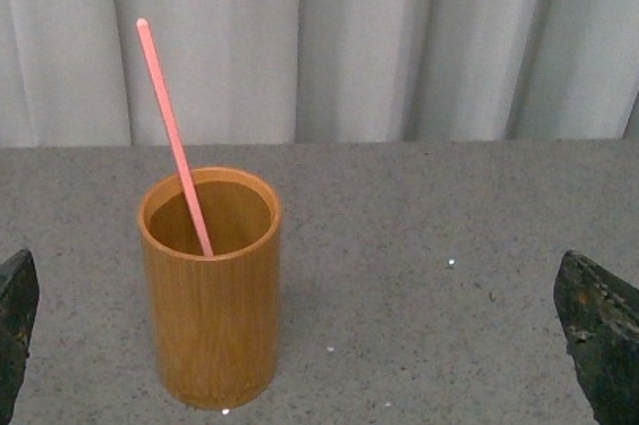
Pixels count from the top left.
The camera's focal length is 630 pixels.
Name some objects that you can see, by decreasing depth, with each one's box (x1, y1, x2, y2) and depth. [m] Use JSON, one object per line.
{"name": "pink straw", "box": [136, 17, 214, 258], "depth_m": 0.369}
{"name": "brown cup", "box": [138, 167, 282, 409], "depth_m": 0.340}

